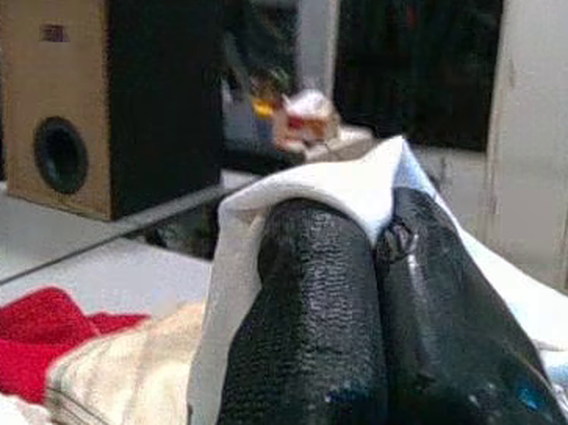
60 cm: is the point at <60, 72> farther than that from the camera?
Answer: Yes
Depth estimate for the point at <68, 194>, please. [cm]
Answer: 89.0 cm
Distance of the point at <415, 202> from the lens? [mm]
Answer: 84 mm
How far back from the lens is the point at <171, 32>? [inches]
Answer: 35.0 in
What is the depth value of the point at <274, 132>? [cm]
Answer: 132.9 cm
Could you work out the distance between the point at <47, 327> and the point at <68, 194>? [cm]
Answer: 41.1 cm
